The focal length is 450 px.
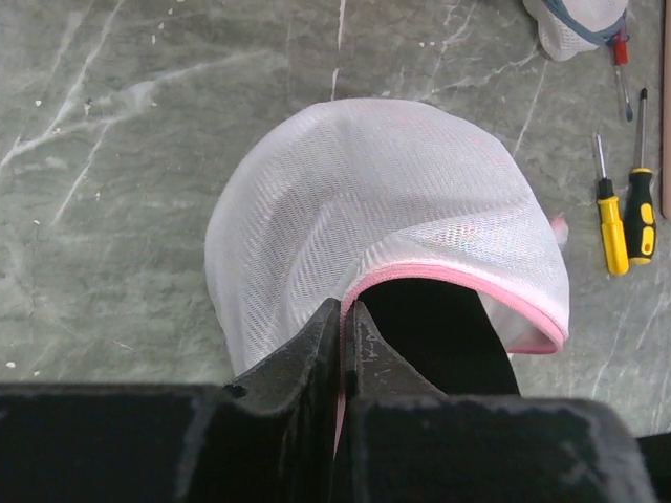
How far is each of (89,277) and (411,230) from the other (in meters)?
0.175

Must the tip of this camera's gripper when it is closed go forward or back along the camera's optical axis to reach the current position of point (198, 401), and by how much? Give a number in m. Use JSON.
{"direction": "back", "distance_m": 0.115}

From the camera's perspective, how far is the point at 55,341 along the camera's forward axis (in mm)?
229

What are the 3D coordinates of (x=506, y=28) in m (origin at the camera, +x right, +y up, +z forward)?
(0.150, 0.194, 0.385)

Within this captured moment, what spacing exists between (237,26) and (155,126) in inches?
3.14

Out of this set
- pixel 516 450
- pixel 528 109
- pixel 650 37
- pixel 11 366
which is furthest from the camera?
pixel 650 37

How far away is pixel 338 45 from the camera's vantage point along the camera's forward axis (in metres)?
0.306

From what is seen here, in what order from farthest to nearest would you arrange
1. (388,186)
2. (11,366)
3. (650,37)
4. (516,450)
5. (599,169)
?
(650,37), (599,169), (11,366), (388,186), (516,450)

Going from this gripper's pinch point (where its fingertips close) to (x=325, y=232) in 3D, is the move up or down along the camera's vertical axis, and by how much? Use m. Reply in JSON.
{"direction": "up", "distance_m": 0.026}

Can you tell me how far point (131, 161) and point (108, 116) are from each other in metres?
0.025

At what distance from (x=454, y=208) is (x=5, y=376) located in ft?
0.717

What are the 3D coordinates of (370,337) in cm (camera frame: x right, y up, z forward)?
(0.8, -2.0, 10.5)

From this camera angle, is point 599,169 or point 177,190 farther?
point 599,169

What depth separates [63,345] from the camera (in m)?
0.230

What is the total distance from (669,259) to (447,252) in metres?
0.523

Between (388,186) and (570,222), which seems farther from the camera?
(570,222)

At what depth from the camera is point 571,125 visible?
42.8 cm

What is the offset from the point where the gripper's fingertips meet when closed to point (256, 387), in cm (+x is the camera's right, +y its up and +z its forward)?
(-1.7, -0.5, -7.1)

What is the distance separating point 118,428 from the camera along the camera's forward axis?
3.3 centimetres

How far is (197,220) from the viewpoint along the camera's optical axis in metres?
0.261

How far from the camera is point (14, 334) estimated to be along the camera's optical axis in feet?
0.726

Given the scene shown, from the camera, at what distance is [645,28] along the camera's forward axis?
0.496 m

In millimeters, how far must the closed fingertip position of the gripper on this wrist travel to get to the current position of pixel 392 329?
39

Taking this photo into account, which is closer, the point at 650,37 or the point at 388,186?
the point at 388,186

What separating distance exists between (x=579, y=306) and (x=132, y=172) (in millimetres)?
404

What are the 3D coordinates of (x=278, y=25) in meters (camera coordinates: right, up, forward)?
(-0.035, 0.141, 0.285)

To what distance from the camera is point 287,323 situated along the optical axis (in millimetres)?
178
